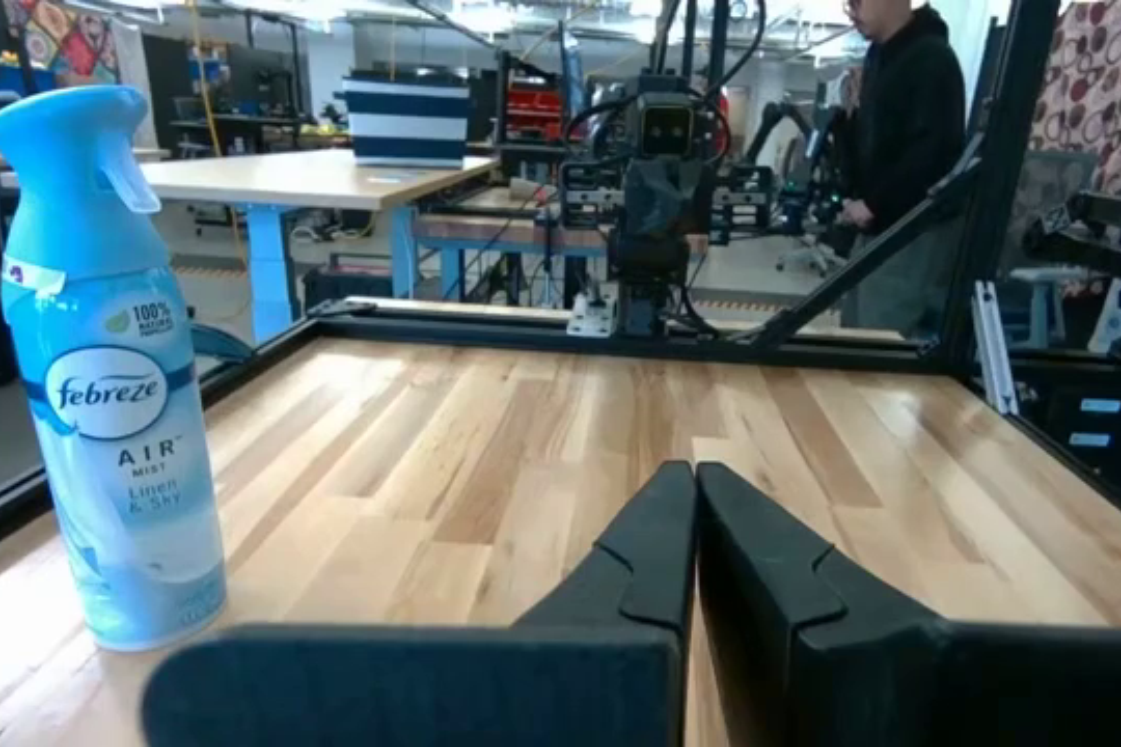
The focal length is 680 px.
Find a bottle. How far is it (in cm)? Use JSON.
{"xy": [90, 293], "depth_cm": 25.7}
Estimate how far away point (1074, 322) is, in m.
2.762
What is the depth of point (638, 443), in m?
0.555
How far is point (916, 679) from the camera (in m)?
0.038
